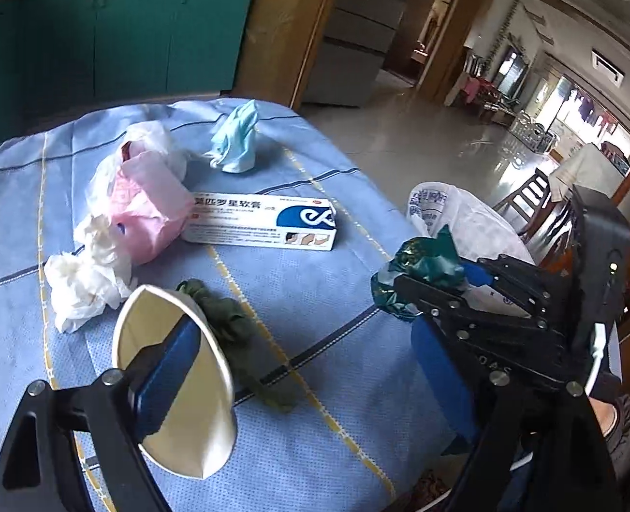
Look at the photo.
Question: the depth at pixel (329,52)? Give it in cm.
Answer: 155.7 centimeters

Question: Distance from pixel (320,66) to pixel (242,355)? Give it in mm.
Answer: 1900 millimeters

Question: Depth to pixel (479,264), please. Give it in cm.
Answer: 20.3 centimeters

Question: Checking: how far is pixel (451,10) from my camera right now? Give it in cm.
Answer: 284.6 centimeters

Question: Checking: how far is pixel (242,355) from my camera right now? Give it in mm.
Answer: 194 millimeters

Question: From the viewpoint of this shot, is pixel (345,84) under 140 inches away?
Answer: yes

